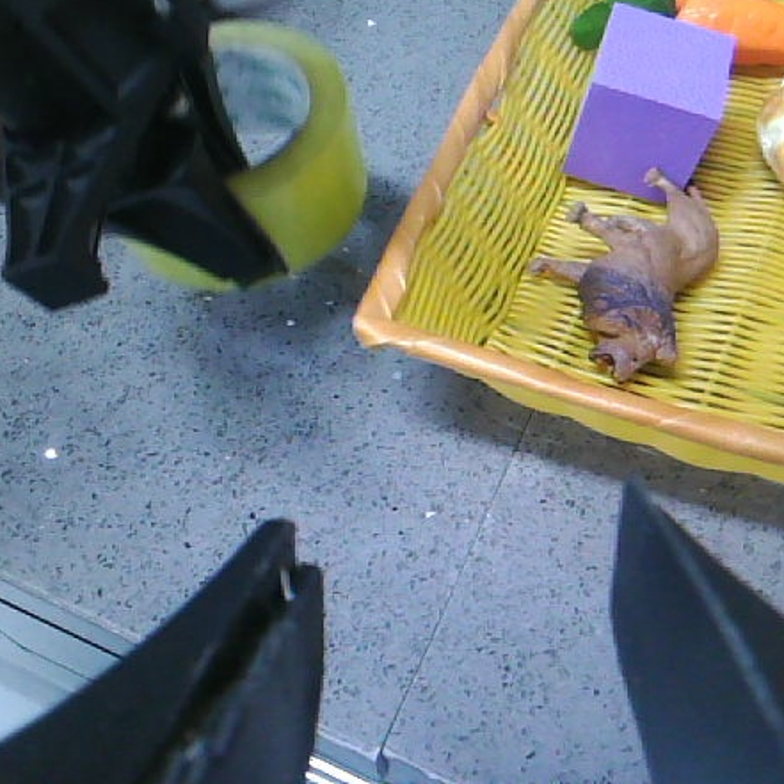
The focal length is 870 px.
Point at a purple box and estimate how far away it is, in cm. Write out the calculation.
Location: (653, 107)
Edges: (626, 193), (679, 22)
Size in the image = √((679 − 626)² + (193 − 22)²) = 179 px
Physical size ≈ 8.2 cm
Distance = focal length × physical size / size in the image = 870 × 8.2 / 179 = 39.9 cm
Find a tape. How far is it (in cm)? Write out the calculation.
Location: (301, 189)
Edges: (278, 26), (307, 266)
Size in the image = √((307 − 278)² + (266 − 26)²) = 242 px
Physical size ≈ 9.9 cm
Distance = focal length × physical size / size in the image = 870 × 9.9 / 242 = 35.6 cm
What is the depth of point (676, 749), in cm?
8.9
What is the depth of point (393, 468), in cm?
35.9
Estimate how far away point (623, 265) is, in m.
0.363
